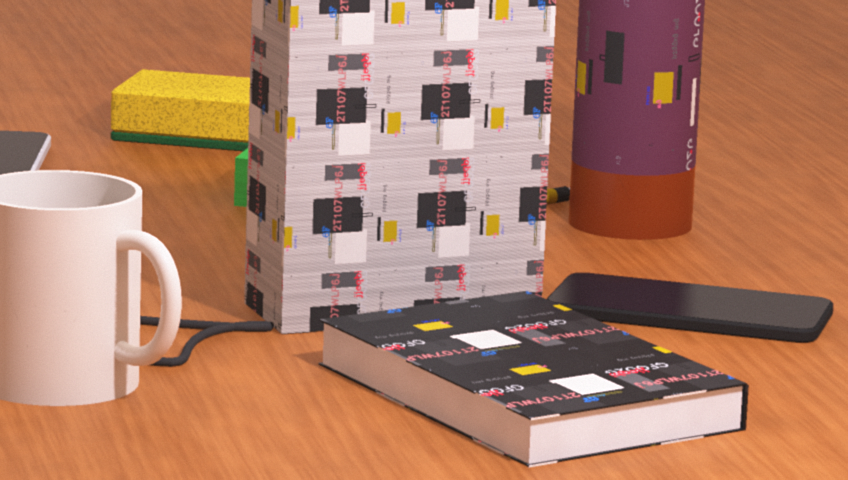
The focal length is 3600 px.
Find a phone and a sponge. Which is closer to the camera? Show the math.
Phone: pixel (695, 307), depth ≈ 200.1 cm
Sponge: pixel (182, 110), depth ≈ 236.8 cm
Depths: 200.1 < 236.8
Closer: phone
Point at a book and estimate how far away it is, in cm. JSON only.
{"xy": [533, 377], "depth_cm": 179.8}
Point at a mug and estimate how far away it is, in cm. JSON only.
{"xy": [76, 288], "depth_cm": 179.3}
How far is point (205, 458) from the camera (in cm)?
173.2
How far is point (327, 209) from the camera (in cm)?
193.7
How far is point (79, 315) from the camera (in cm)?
179.7
